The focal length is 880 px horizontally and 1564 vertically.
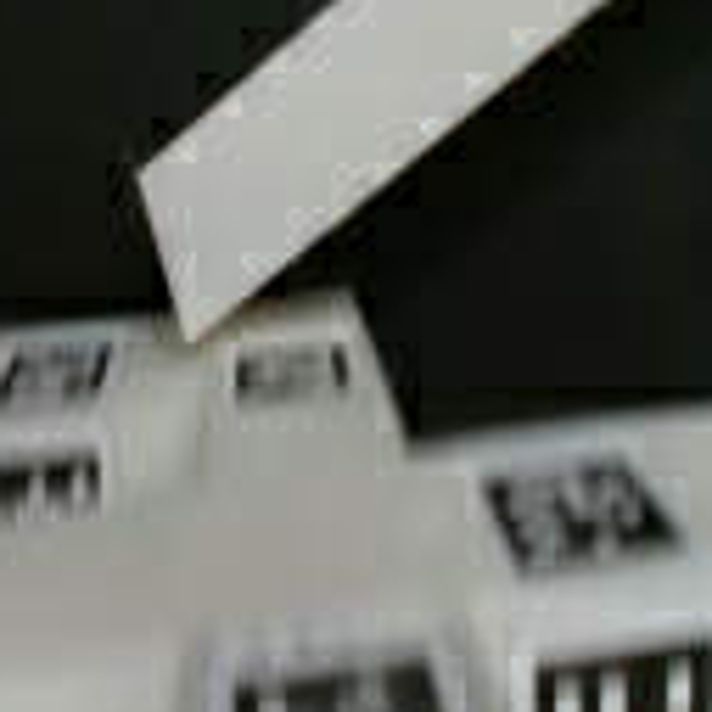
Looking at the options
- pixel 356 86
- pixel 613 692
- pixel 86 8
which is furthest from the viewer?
pixel 86 8

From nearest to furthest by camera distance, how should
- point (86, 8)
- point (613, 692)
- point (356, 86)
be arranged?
1. point (613, 692)
2. point (356, 86)
3. point (86, 8)

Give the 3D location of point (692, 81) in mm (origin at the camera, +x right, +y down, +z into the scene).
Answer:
(69, -32, 190)

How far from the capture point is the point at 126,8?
18.6 cm

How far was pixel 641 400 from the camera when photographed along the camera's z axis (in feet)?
0.648

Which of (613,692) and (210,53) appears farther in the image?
(210,53)

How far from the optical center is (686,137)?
191mm

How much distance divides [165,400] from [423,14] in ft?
0.195

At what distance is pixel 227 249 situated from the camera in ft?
0.536

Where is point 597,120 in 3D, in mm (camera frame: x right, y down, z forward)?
(50, -28, 190)

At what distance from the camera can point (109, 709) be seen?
97 millimetres

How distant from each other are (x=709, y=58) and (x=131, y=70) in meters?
0.121

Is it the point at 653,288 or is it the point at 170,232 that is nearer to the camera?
the point at 170,232

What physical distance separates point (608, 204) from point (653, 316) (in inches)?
0.67

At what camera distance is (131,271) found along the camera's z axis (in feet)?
0.633

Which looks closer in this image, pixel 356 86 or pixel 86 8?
pixel 356 86

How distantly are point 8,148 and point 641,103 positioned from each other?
0.135 m

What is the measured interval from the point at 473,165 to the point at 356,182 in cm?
3.8

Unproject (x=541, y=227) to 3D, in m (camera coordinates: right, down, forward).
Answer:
(0.039, -0.015, 0.193)

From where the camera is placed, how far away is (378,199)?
191 mm

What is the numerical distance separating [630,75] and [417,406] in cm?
5.9

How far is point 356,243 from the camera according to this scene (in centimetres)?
19.2

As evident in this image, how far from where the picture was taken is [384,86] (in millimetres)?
160
